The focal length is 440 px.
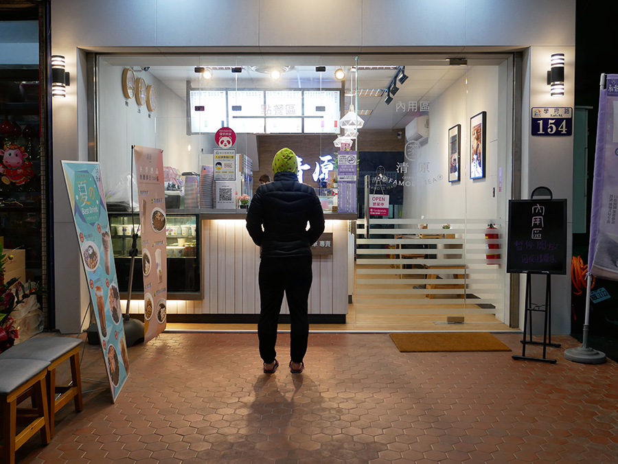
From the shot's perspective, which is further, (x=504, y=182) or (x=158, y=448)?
(x=504, y=182)

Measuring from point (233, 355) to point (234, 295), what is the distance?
106 centimetres

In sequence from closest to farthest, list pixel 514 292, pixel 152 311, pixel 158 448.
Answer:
pixel 158 448
pixel 152 311
pixel 514 292

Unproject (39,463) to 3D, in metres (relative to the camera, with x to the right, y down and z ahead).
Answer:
(-1.43, 1.23, 2.35)

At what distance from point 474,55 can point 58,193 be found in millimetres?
4688

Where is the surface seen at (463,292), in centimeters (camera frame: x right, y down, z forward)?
(174, 69, 500)

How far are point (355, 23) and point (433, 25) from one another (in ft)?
2.66

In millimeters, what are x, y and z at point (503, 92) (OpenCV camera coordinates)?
(2170, -1558, 4930)

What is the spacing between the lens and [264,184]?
3512 mm

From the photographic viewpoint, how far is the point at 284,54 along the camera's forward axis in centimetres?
481

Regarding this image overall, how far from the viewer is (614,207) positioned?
366cm

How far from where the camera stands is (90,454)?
95.9 inches

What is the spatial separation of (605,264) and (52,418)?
4.23 metres

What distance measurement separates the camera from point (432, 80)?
4.87 metres

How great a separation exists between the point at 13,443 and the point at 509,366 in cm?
355

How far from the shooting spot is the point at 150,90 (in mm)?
5277

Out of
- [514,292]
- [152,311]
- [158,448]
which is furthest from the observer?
[514,292]

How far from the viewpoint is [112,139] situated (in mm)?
5133

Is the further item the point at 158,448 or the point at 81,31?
the point at 81,31

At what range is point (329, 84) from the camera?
510 cm

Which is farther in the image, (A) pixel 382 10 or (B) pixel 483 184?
(B) pixel 483 184

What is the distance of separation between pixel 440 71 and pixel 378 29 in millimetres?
874

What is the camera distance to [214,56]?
15.9ft
